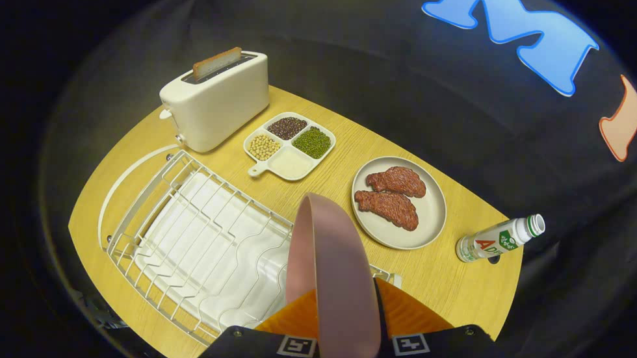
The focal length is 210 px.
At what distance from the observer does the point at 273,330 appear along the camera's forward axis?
0.07 m

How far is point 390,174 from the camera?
41.0 centimetres

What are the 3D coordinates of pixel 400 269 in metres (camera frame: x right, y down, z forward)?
(0.138, 0.180, 0.316)

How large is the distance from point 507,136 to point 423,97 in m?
0.21

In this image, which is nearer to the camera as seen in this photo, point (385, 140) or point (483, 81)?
point (483, 81)

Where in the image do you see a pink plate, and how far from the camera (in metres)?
[334, 281], 0.081 metres

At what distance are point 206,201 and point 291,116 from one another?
29.2 cm

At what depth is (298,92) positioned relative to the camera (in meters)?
0.56

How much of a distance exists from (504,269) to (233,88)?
760 mm

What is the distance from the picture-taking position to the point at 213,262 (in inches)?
11.24

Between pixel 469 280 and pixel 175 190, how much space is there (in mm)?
621

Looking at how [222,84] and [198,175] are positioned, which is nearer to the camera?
[222,84]

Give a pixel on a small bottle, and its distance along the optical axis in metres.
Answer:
[499, 239], 0.240 metres

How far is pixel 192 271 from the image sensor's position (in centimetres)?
27.0

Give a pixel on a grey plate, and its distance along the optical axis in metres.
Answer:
(433, 216), 0.376 metres

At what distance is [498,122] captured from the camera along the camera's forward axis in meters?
0.32

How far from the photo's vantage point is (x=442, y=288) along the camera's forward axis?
11.71 inches

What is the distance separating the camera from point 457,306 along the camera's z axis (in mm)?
272

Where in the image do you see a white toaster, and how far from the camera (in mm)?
[216, 102], 337 mm

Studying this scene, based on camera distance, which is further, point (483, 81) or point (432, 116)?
point (432, 116)

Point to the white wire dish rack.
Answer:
[193, 242]

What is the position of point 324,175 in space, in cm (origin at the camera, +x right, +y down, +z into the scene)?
(1.0, -0.9, 41.5)
